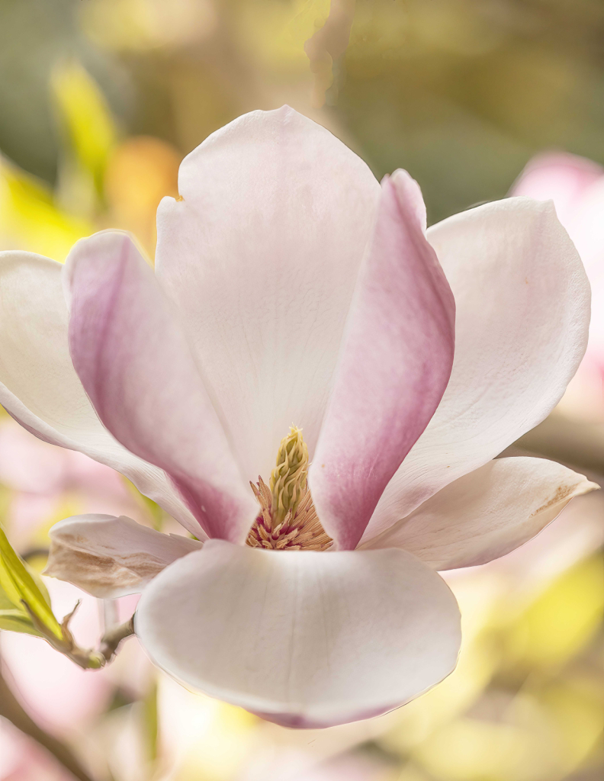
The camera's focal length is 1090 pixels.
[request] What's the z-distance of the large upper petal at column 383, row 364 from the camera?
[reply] 8.1 in.
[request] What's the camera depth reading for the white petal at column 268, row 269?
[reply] 9.8 in.
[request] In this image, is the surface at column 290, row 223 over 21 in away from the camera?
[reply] No.
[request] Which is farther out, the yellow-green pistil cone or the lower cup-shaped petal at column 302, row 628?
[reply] The yellow-green pistil cone.
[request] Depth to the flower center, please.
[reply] 9.9 in.
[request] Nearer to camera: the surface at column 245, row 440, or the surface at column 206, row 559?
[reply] The surface at column 206, row 559.
